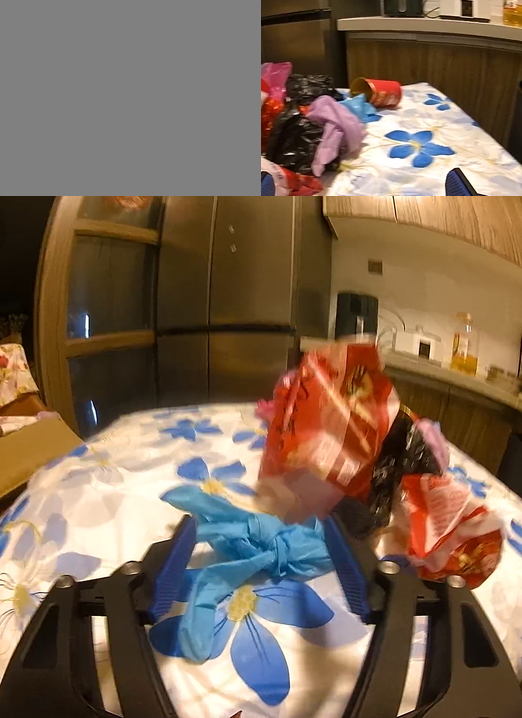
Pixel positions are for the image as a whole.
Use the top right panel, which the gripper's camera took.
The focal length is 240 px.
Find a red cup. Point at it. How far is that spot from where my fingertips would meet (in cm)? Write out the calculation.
Where the fingertips would meet: at (362, 176), depth ≈ 12.9 cm
Red cup: at (377, 91), depth ≈ 41.4 cm
Forward = object depth - fingertip depth = 41.4 - 12.9 = 28.5 cm
Right of the fingertips ≈ 2.8 cm
Down from the fingertips ≈ -6.9 cm
Distance = sqrt(forward^2 + right^2 + down^2) = sqrt(28.5^2 + 2.8^2 + (-6.9)^2) = 29.5 cm
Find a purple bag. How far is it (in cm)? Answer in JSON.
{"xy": [337, 128], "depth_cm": 28.3}
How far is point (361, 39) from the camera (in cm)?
100.5
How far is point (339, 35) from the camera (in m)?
1.027
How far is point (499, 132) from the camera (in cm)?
89.1
